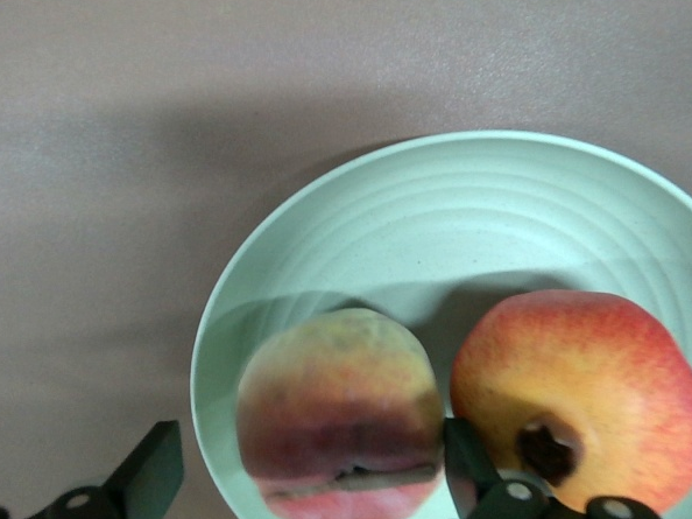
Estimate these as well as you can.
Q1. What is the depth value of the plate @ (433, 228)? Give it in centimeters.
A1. 17.9cm.

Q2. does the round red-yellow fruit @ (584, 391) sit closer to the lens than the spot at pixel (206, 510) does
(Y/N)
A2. Y.

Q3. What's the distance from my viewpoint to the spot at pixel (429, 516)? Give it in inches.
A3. 8.8in.

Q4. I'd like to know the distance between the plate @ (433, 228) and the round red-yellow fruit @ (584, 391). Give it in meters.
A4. 0.080m.

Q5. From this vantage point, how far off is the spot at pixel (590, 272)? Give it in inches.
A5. 7.1in.

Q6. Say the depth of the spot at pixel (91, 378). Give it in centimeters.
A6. 21.5cm.

